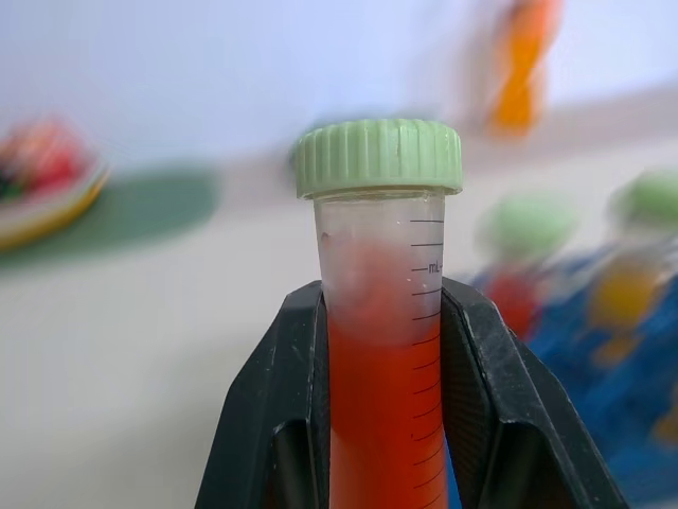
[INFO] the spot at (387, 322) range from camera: 8 centimetres
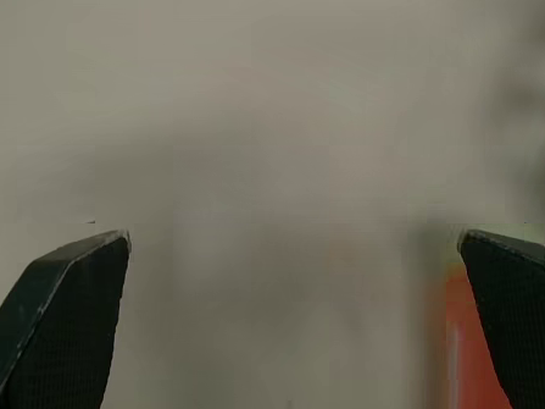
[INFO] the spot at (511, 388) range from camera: 8 centimetres
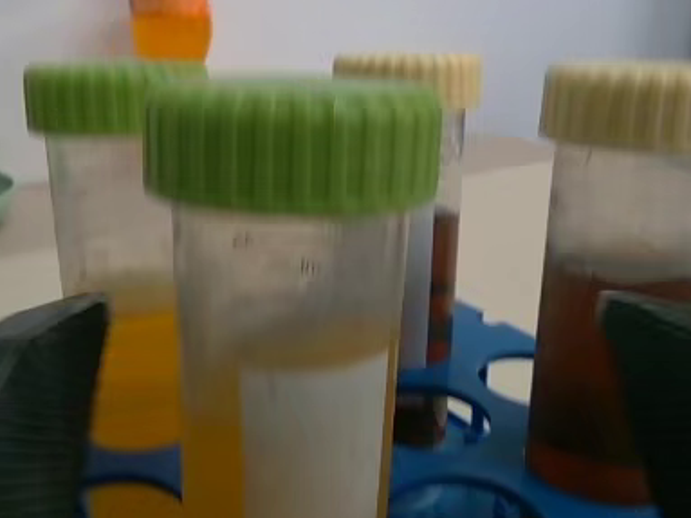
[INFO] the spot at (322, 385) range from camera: 8 centimetres
